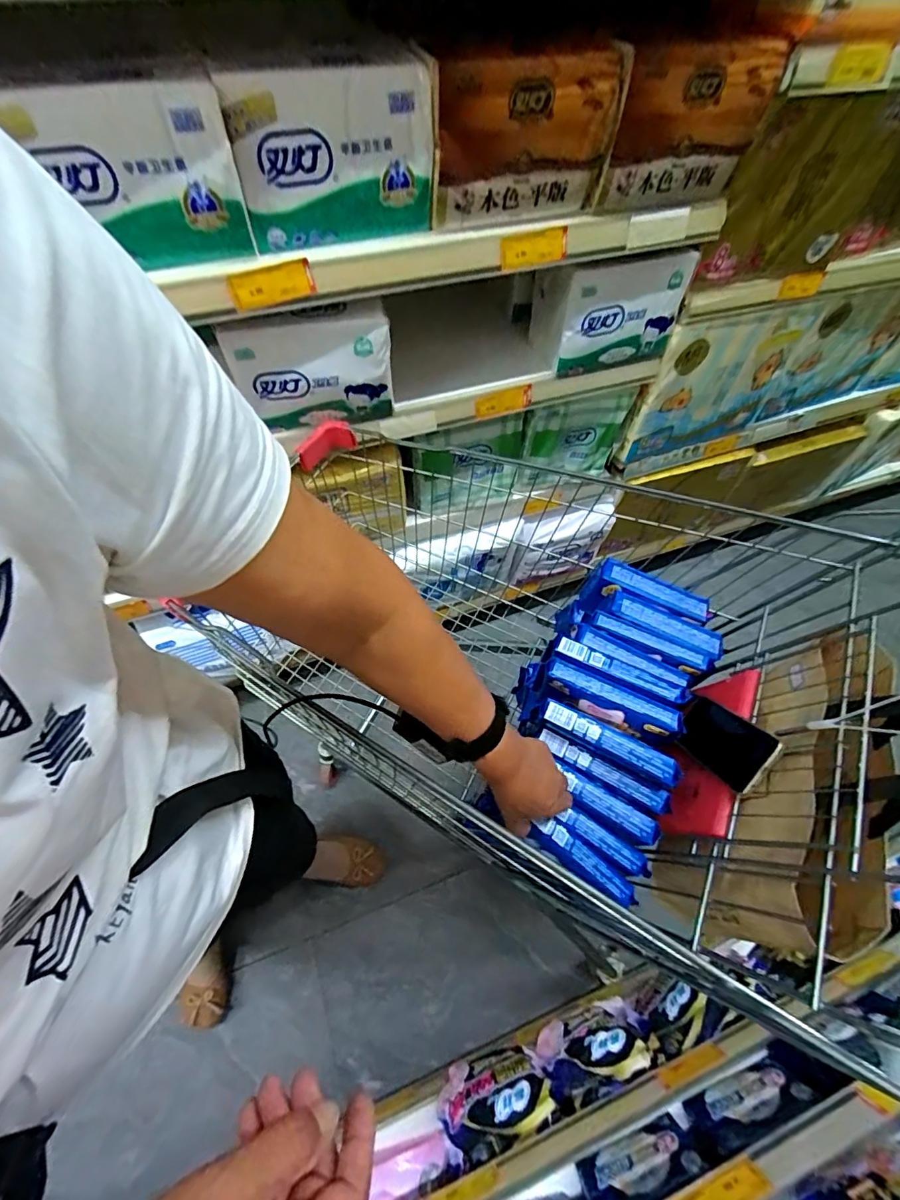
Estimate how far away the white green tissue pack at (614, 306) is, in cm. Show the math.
Edge pixels: (530, 344), (697, 251)
True span ~ 32.7 cm
Span in the image = sqrt((697 - 530)**2 + (344 - 251)**2) = 191 px
Focal length ~ 490 px
Depth = focal length * true span / span in the image = 490 * 32.7 / 191 = 83.9 cm
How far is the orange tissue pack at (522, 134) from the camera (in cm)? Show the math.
Edge pixels: (437, 119), (620, 119)
True span ~ 22.0 cm
Span in the image = 620 - 437 = 183 px
Depth = focal length * true span / span in the image = 490 * 22.0 / 183 = 58.9 cm
